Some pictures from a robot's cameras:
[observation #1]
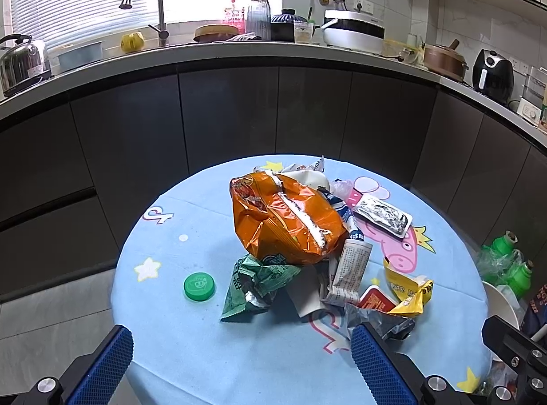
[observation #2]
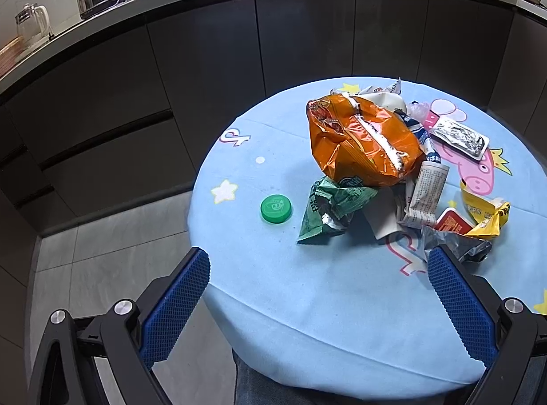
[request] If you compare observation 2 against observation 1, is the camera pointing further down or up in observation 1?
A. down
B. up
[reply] B.
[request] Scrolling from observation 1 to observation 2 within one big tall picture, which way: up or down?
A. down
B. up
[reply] A.
